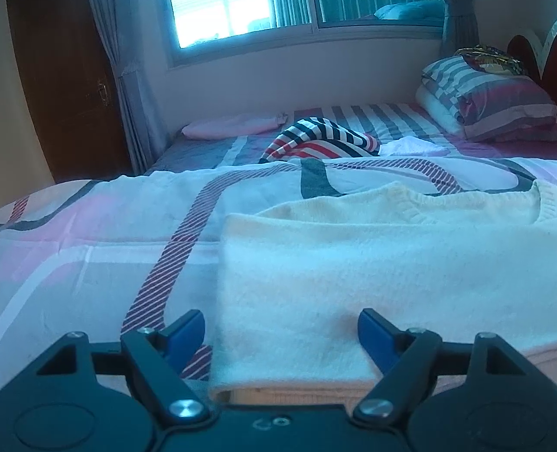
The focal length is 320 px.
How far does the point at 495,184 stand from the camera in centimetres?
26.9

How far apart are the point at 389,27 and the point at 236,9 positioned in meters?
0.879

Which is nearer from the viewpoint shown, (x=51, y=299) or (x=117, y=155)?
(x=51, y=299)

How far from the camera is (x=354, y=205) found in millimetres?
267

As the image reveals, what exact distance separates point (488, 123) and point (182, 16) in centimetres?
173.6

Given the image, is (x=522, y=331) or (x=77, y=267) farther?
(x=77, y=267)

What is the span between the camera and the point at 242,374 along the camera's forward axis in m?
0.147

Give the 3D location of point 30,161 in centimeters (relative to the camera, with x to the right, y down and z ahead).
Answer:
(-179.9, -49.6, 181.6)

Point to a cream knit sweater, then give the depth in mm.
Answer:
(421,266), 195 mm

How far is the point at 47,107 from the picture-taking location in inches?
67.67

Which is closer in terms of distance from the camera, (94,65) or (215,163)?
(215,163)

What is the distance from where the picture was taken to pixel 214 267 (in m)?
0.231

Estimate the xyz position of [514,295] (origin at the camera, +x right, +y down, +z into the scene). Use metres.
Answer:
(0.145, 0.041, 0.157)

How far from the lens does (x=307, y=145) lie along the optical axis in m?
0.781

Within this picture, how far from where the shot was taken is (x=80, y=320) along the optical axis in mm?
193

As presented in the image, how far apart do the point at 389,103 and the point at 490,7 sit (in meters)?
0.902

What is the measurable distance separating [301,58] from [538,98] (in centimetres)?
117.1

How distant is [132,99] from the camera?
5.200 ft
